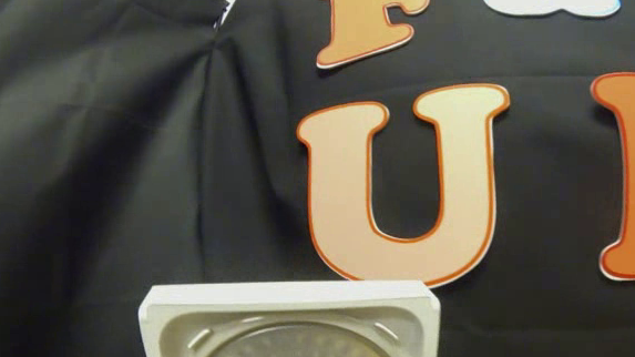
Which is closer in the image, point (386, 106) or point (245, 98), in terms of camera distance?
point (386, 106)

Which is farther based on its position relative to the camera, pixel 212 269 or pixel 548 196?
pixel 212 269

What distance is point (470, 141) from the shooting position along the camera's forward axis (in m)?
0.405

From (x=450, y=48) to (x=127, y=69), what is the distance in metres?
0.604

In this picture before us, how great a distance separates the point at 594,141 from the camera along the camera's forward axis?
0.317 metres

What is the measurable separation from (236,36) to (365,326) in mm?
837

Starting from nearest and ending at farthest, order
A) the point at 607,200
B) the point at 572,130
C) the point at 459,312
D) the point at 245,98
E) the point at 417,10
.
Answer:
the point at 607,200, the point at 572,130, the point at 459,312, the point at 417,10, the point at 245,98

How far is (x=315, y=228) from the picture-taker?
53.7 cm

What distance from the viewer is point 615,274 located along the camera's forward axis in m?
0.281

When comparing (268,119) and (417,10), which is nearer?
(417,10)

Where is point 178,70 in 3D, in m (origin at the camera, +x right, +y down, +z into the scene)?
(-0.330, -0.296, 0.758)

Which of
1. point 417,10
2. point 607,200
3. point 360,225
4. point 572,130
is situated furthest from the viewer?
point 417,10

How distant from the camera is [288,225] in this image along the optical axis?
0.612 metres

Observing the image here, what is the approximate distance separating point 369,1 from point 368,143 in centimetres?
35.2

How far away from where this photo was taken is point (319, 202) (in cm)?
54.1

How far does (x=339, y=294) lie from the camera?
9.07 inches

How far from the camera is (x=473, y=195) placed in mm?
390

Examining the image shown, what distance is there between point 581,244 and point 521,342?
6.27 inches

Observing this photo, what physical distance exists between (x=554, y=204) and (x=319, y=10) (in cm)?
62.1

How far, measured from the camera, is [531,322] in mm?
333

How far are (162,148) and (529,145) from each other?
0.642 meters

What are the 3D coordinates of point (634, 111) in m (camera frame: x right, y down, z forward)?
(0.348, -0.117, 0.285)

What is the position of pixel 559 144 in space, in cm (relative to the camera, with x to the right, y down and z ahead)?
(27.1, -5.9, 34.2)
